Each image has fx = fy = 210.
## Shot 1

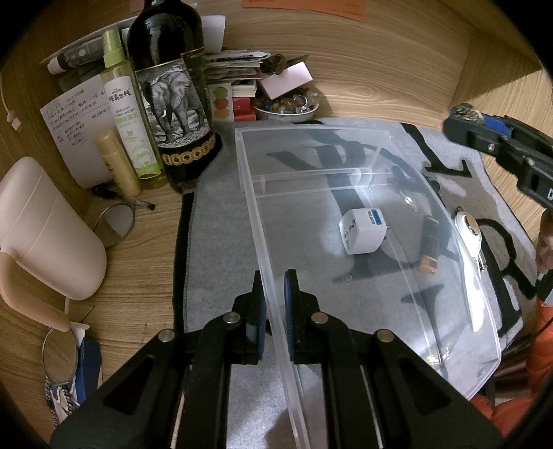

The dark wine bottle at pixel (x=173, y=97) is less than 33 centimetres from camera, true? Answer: yes
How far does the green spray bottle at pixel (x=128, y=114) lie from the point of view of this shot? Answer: 15.6 centimetres
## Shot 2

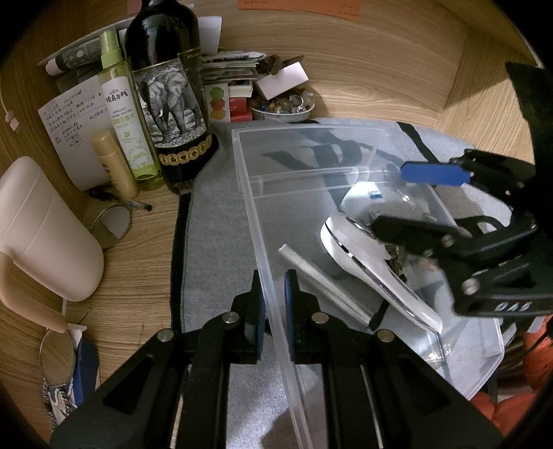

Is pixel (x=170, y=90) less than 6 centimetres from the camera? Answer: no
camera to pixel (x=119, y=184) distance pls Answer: 21.0 centimetres
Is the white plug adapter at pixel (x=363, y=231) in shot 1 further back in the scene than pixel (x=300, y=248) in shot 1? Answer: no
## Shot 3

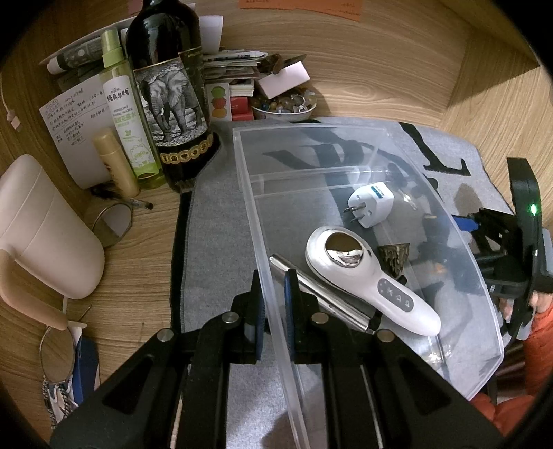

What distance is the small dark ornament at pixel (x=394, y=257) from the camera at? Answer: 16.8 centimetres
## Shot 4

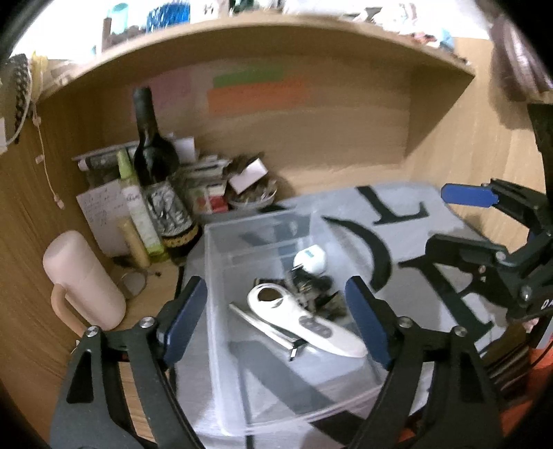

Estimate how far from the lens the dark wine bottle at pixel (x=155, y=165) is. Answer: 24.4 centimetres
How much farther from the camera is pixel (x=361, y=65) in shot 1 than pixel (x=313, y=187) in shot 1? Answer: 6.0 centimetres
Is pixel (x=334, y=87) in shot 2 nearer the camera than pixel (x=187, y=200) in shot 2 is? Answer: no
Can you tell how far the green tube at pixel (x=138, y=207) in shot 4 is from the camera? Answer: 28.4 centimetres
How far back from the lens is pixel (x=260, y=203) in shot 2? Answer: 21.8 centimetres
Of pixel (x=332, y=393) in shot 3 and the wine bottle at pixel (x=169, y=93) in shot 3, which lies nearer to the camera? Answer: pixel (x=332, y=393) in shot 3
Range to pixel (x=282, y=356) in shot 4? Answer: 20.3 centimetres
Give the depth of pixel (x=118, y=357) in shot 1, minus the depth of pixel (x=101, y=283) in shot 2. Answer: -3.7 centimetres
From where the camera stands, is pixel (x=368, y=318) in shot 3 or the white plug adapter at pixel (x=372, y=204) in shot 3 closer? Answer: pixel (x=368, y=318) in shot 3
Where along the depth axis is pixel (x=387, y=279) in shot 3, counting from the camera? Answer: 15.0 centimetres
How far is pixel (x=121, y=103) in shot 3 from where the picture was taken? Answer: 14.5 centimetres
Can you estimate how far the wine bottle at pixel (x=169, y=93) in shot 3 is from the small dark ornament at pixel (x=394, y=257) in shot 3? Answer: 24.1 centimetres
